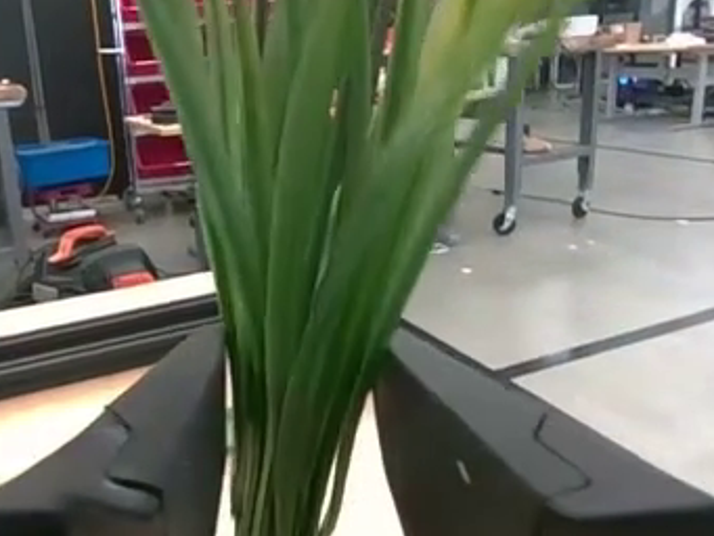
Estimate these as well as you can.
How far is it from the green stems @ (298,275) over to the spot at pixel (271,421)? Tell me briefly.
Roughly 2.3 centimeters.
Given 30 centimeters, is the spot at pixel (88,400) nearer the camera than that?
No.
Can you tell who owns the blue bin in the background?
No, I can't tell who owns it from the photo.
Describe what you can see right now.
A bunch of long green leaves is between my two dark gripper fingers, with a workshop behind it that has a blue bin, red bins on a rack, wheeled tables and a grey floor.
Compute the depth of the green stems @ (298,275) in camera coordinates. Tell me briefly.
About 9.2 centimeters from the camera.
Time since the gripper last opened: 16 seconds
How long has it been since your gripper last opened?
16 seconds
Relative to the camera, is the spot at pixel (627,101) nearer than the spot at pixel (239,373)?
No.
